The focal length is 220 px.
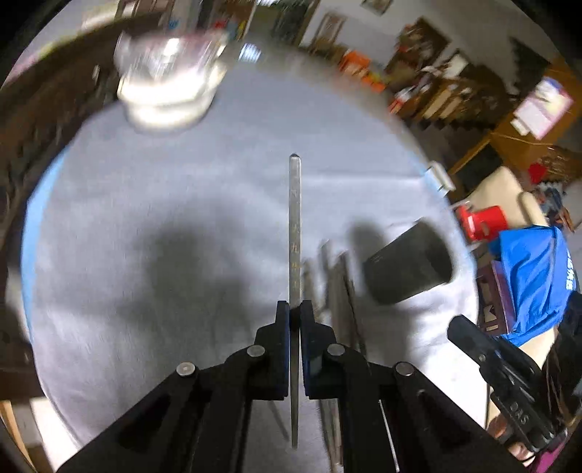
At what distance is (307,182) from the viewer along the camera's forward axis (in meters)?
0.348

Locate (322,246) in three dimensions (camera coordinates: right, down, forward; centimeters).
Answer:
(4.4, -0.4, 30.3)

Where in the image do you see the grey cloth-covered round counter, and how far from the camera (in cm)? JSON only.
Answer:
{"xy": [182, 189], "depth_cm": 27.0}

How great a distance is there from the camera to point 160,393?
57 millimetres

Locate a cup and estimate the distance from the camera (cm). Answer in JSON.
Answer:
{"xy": [409, 266], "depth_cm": 23.2}

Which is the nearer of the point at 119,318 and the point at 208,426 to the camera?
the point at 208,426

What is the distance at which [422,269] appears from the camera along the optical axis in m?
0.220

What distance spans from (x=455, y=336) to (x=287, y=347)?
15.2cm

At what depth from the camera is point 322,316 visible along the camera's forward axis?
257 millimetres

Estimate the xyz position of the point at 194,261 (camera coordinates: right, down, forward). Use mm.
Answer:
(-109, 13, 237)

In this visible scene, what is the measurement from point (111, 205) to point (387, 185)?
494 mm

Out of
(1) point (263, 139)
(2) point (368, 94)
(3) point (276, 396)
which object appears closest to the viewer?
(3) point (276, 396)

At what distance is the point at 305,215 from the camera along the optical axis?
0.317m

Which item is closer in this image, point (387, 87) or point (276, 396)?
point (276, 396)

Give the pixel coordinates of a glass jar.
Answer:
[167,80]

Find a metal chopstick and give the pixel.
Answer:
[295,233]

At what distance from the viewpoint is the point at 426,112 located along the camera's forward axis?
2256 millimetres

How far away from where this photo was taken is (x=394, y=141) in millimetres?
560

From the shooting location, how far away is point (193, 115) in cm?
29.9

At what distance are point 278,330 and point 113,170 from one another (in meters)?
0.339

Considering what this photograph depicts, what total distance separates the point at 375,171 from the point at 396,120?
282.2 cm
